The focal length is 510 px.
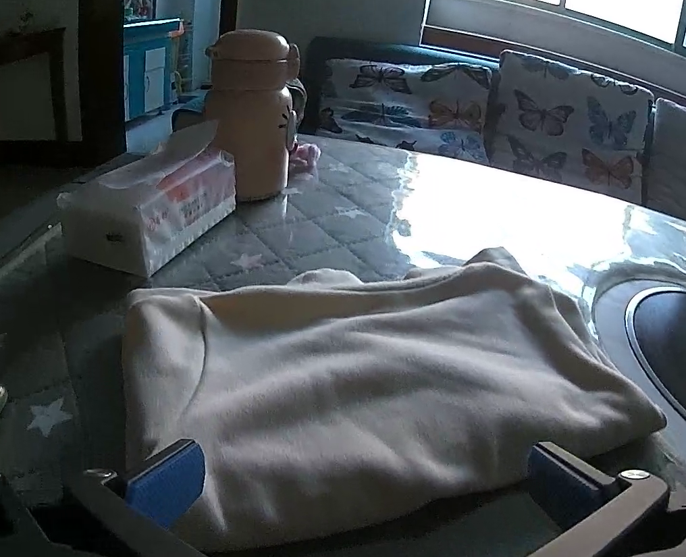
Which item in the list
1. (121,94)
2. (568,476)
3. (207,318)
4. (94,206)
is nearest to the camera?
(568,476)

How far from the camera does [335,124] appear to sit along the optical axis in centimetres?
166.6

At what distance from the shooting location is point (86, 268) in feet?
1.08

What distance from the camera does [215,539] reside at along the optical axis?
0.16 metres

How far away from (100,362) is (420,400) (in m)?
0.17

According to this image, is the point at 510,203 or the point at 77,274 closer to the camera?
the point at 77,274

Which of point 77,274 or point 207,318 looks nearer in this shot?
point 207,318

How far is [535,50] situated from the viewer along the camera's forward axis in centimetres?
211.7

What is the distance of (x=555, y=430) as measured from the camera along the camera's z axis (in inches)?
8.19

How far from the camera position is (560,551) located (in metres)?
0.06

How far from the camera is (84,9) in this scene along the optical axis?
199.3cm

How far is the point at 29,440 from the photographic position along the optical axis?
0.20 m

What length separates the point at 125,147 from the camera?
260.6cm

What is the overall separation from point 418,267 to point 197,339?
18.9cm

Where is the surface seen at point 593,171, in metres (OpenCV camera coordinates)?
(0.905, -0.409, 1.638)

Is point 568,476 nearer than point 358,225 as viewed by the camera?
Yes

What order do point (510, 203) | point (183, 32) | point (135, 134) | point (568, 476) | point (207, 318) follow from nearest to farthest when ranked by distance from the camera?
point (568, 476), point (207, 318), point (510, 203), point (135, 134), point (183, 32)

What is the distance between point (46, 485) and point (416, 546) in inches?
6.43

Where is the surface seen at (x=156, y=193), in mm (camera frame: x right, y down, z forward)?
(-123, -58, 313)

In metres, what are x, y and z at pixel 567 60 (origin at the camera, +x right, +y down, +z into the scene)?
(1.069, -1.086, 2.095)

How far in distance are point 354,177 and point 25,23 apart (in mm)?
2608

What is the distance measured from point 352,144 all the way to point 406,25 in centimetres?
149.4

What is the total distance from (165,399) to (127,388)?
0.03 meters
